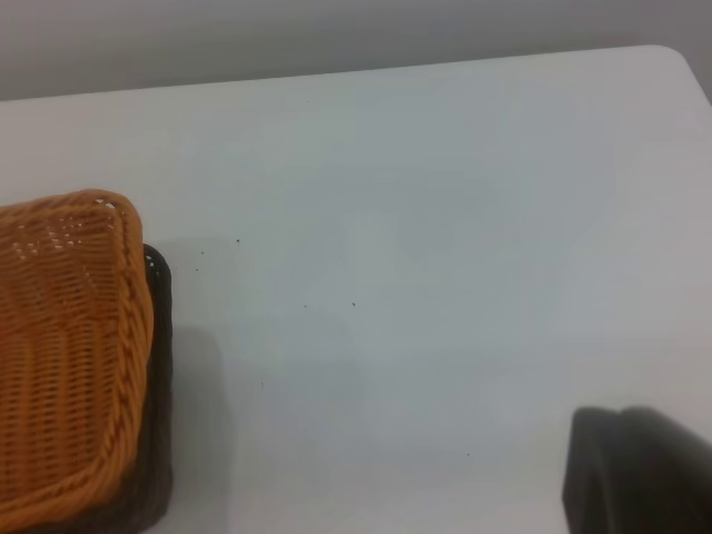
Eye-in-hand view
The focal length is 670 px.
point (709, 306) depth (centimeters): 46
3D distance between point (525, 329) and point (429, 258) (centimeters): 9
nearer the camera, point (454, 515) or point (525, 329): point (454, 515)
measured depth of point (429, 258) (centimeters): 50
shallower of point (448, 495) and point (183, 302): point (448, 495)
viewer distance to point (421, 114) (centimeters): 60
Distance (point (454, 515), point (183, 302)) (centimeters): 24
